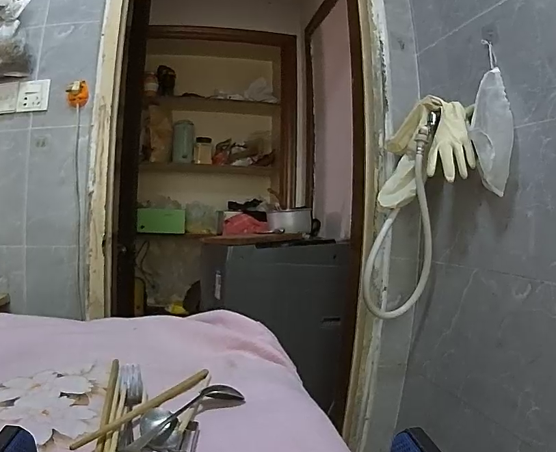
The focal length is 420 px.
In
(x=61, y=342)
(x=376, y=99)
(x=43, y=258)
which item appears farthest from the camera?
(x=376, y=99)

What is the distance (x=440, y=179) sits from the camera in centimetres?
103.2

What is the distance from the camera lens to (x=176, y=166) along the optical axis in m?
2.28

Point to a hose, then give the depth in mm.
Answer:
(419,181), 956 mm

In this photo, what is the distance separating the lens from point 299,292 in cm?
144.0

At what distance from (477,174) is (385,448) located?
807 mm

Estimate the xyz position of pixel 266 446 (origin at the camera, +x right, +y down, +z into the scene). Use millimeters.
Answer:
(-5, 167, 292)

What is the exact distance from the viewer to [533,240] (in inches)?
27.53

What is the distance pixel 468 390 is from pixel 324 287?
715mm

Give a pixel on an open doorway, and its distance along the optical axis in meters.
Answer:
(234, 124), 2.414 meters

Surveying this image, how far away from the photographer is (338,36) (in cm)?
181.3

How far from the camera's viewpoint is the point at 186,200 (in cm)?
231.6

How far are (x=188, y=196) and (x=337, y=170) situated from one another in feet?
2.92

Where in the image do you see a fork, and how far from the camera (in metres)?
(132, 390), 0.385 metres

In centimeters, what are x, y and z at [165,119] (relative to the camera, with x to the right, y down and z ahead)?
(-61.1, -61.9, 227.3)

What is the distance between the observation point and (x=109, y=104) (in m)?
0.97

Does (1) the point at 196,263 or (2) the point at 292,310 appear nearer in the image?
(2) the point at 292,310

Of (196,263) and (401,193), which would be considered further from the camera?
(196,263)

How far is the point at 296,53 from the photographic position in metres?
2.34

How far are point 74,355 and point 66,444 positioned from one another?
223mm
